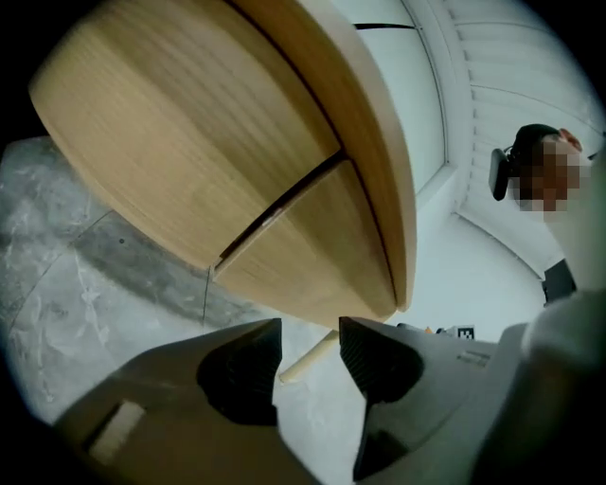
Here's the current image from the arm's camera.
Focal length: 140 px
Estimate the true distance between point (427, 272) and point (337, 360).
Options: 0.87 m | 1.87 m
1.87 m
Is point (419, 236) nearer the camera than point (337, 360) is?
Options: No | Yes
No
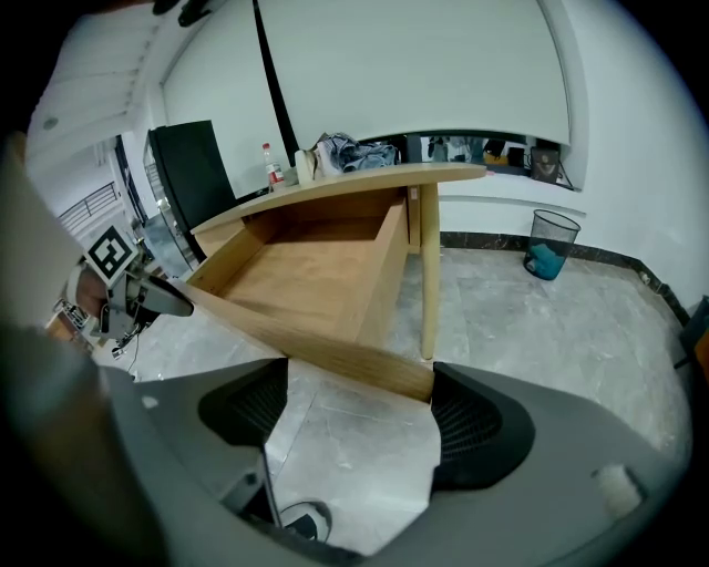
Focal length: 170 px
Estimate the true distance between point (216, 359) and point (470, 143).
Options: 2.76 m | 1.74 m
1.74 m
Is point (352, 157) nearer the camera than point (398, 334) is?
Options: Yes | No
No
